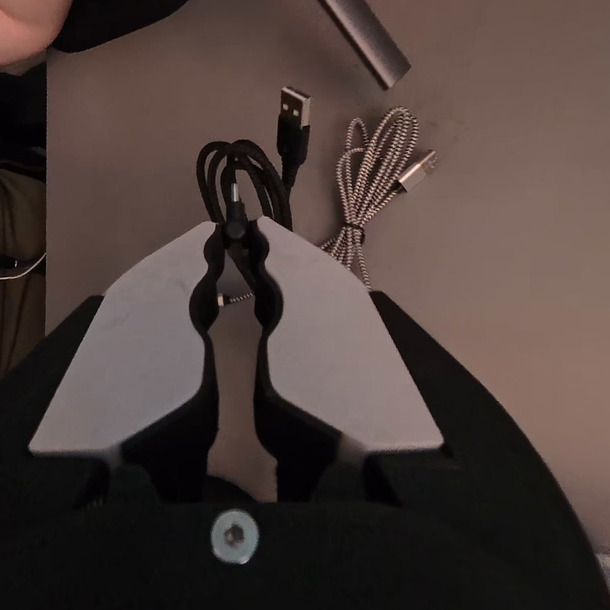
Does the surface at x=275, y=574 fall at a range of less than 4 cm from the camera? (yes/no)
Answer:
no
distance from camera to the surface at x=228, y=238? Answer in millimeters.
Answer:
127 mm
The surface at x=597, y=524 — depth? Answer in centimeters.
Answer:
26.1 cm
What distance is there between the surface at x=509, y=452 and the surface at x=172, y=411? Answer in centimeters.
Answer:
5.3 cm
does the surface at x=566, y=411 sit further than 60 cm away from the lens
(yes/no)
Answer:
no
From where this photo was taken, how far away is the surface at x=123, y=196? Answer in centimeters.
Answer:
33.7 cm
